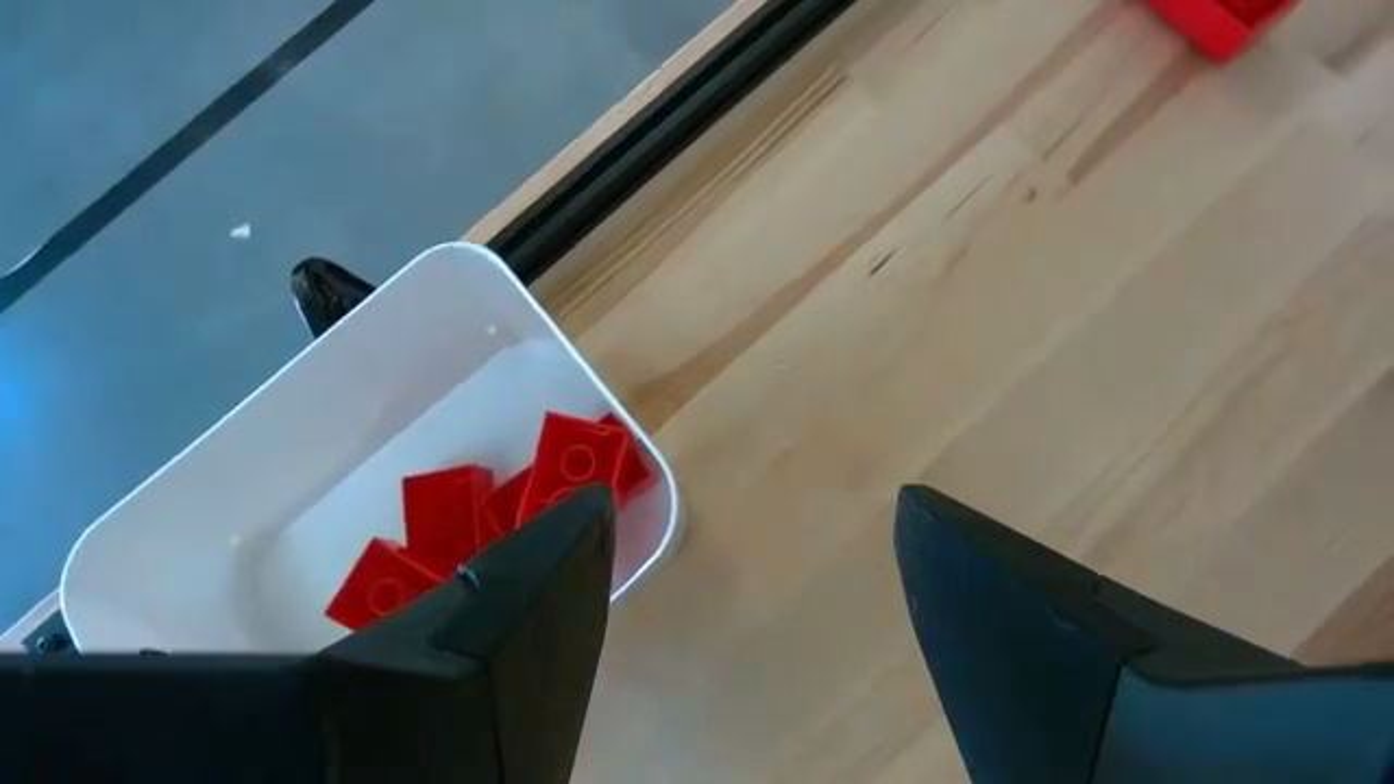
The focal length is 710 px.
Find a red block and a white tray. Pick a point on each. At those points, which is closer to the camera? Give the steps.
Red block: at (388, 578), depth ≈ 25.7 cm
White tray: at (205, 569), depth ≈ 29.1 cm
Compare the depths: 25.7 < 29.1
Closer: red block
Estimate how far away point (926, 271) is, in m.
0.298
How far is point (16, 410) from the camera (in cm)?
140.5
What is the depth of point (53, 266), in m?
1.477
